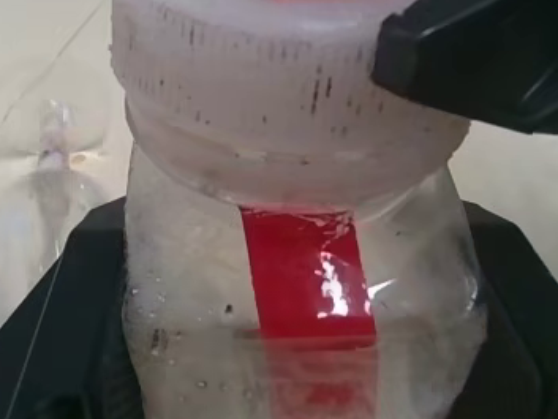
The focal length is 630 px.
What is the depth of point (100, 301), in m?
0.065
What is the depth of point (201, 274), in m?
0.062
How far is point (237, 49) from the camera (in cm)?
5.3
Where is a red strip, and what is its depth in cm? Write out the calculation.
Pixel: (318, 329)
Endpoints: (268, 372), (375, 359)
Apparent span = √((375 − 268)² + (372 − 359)²) = 108 px
True span ≈ 1.0 cm
Distance from the camera = focal length × true span / apparent span = 630 × 1.0 / 108 = 5.8 cm
